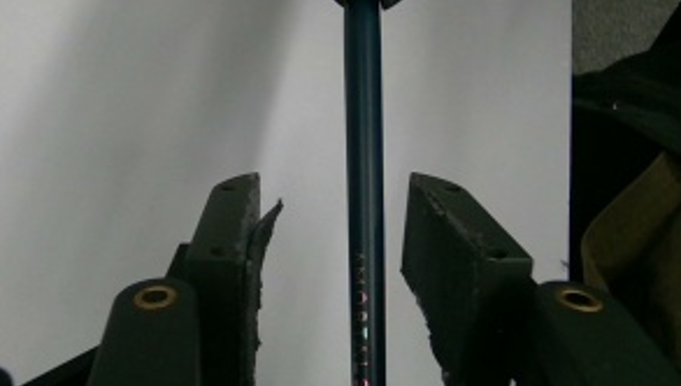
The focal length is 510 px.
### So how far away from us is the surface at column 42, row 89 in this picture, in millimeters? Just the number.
205

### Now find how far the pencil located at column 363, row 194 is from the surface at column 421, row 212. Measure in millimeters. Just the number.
12

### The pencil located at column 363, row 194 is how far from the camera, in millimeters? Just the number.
93

